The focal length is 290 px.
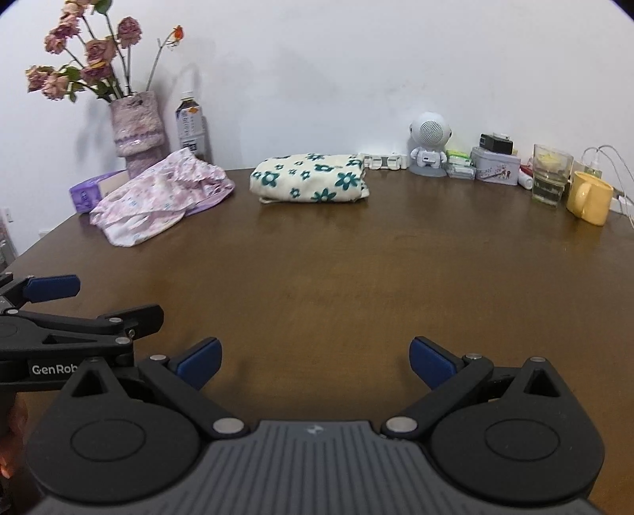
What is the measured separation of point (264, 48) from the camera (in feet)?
1.698

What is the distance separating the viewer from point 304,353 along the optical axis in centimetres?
20.2

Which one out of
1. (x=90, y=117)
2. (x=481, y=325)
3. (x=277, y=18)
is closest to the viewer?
(x=481, y=325)

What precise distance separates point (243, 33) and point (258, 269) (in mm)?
580

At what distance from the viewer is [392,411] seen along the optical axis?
0.159 m

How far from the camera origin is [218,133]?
2.101ft

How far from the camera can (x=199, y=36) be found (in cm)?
50.4

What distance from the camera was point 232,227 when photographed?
0.388 meters

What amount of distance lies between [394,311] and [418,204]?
249 millimetres

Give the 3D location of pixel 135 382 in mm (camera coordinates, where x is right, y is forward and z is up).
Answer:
(-54, 72, -34)

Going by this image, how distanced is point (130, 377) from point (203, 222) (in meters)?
0.369

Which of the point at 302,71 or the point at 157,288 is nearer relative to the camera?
the point at 157,288

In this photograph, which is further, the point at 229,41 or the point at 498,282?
the point at 229,41

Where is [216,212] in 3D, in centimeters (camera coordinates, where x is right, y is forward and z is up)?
(-15.6, 44.0, 8.9)

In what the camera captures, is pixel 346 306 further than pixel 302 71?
No

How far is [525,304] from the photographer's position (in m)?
0.224

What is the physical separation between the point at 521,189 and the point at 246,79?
64.7 cm

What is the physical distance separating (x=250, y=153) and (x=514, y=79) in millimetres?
656

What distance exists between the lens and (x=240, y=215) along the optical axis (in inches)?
16.62

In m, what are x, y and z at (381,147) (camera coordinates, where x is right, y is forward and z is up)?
(0.143, 0.611, 0.272)

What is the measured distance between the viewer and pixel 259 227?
38.0 cm

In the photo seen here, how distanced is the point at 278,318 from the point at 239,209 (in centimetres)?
25.9

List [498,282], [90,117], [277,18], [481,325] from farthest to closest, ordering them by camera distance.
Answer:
[90,117]
[277,18]
[498,282]
[481,325]
